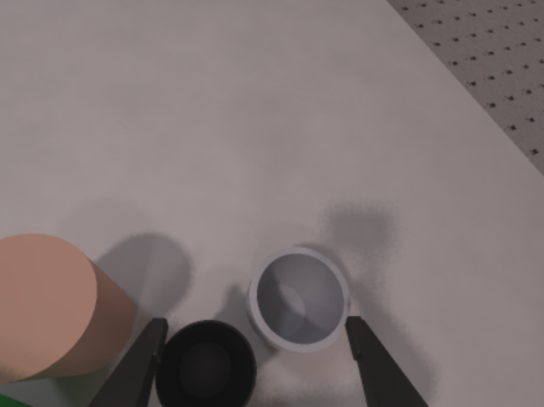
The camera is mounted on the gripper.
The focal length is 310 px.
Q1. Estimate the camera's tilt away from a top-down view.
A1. 30 degrees.

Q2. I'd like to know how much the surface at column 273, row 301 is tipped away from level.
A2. 0 degrees.

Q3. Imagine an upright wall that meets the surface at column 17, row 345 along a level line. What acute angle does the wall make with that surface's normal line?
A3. 0 degrees.

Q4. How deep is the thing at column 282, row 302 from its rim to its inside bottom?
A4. 5.2cm.

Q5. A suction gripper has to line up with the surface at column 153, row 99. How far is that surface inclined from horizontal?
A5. 0 degrees.

